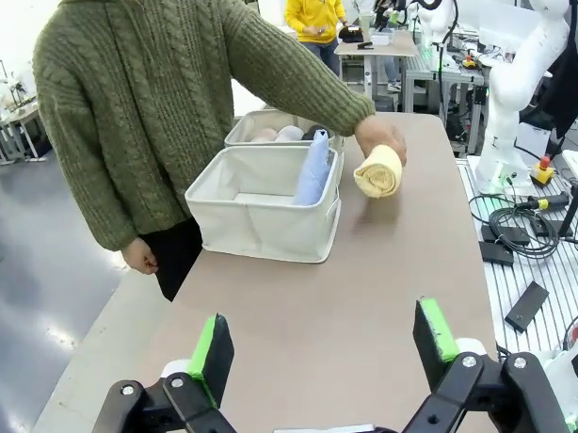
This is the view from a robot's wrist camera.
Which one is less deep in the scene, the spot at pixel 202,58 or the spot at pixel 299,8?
spot at pixel 202,58
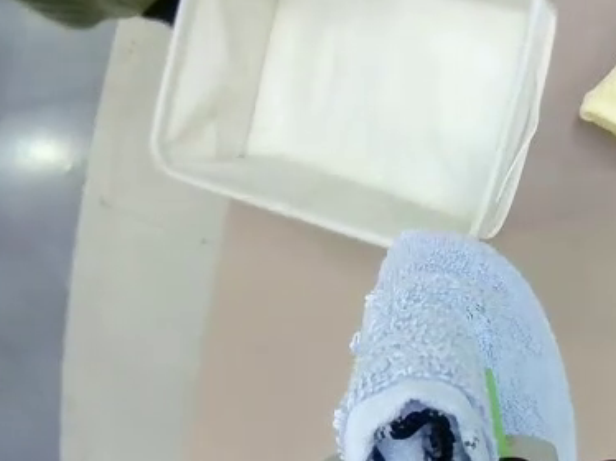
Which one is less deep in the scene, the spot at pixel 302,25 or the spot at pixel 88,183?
spot at pixel 302,25
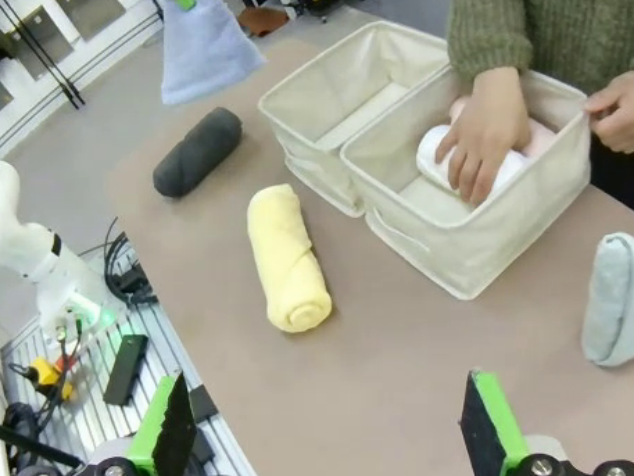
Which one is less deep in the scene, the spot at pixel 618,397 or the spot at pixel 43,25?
spot at pixel 618,397
